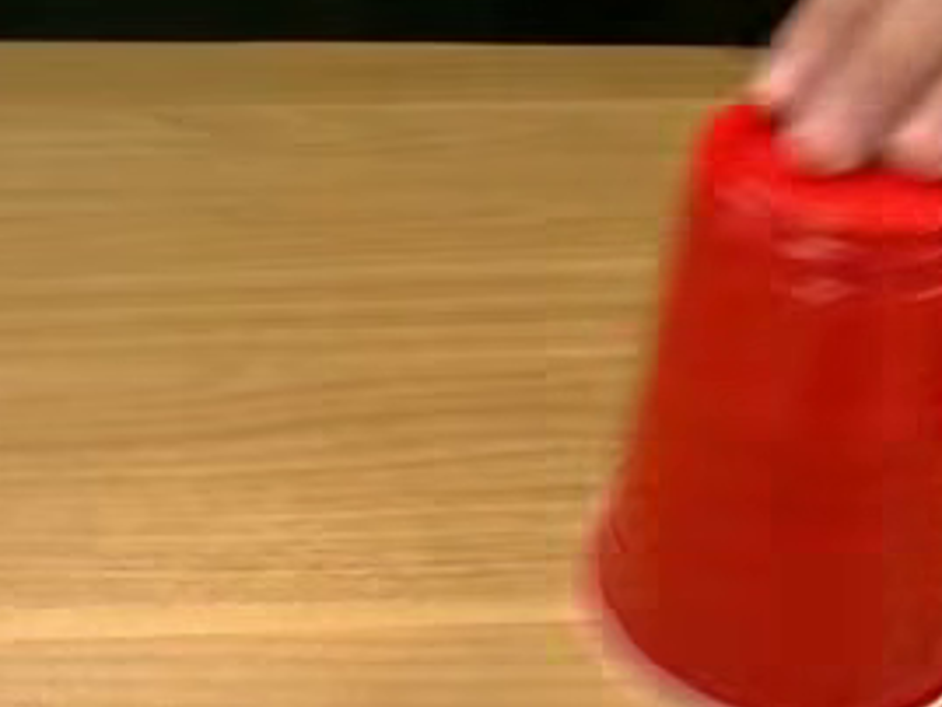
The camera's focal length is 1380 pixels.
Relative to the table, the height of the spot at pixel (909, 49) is 5 inches.
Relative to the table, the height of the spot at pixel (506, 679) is 0 inches.
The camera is 9 inches above the table.
